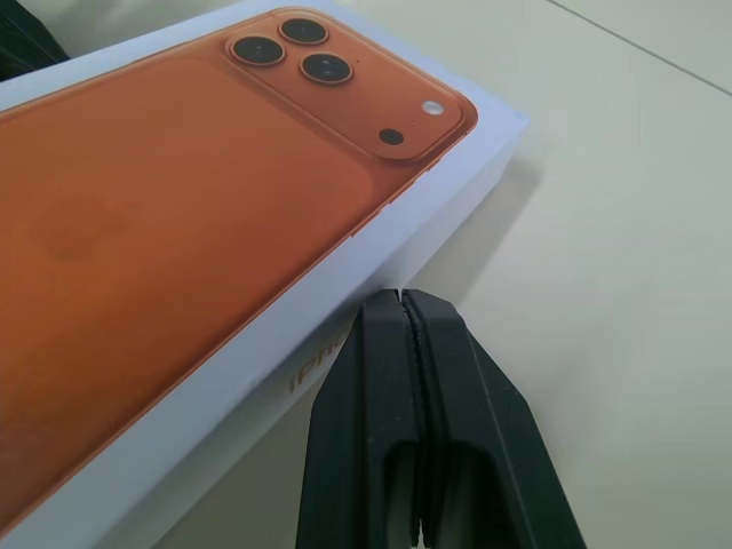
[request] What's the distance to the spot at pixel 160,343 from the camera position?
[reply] 7.5 centimeters
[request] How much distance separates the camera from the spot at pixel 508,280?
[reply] 13.3 centimeters
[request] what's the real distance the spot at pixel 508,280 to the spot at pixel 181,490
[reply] 10.0 centimeters
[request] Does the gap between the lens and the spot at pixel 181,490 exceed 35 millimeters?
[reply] yep
